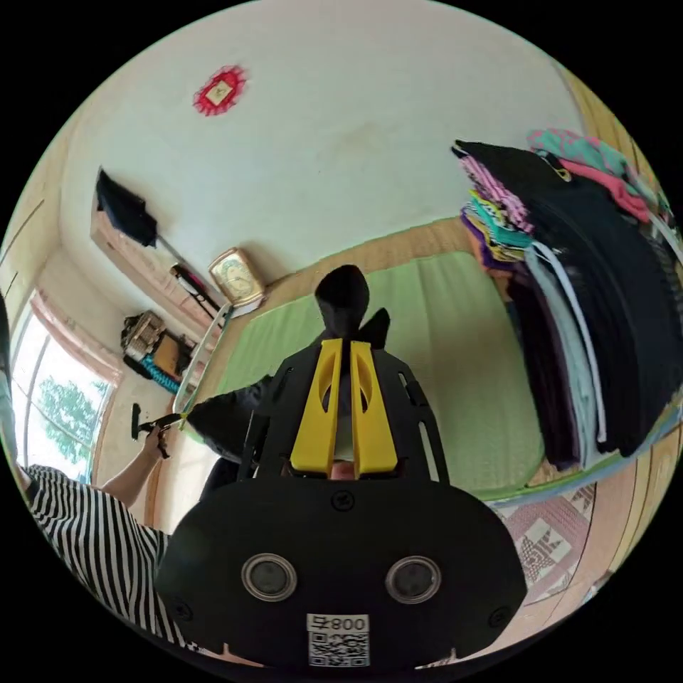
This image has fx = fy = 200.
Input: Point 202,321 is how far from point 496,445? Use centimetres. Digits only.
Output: 231.2
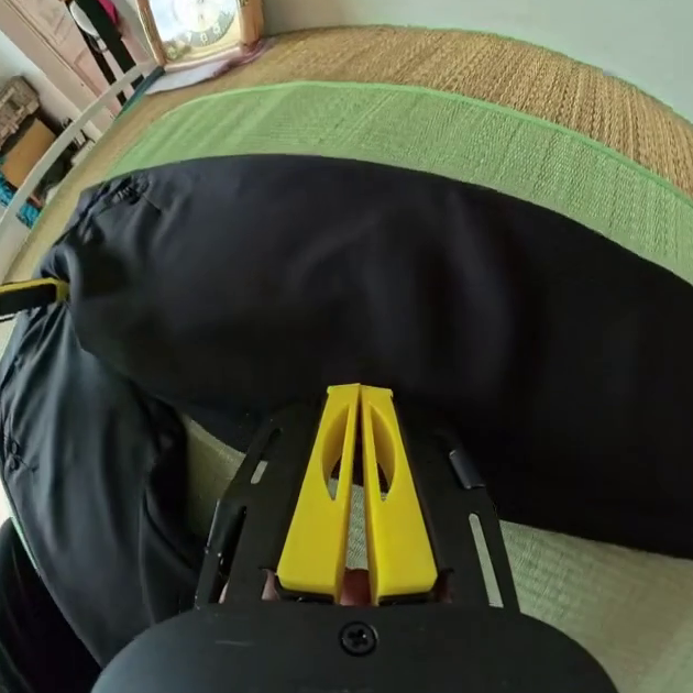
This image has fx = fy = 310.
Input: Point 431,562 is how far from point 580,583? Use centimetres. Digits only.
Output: 16.9
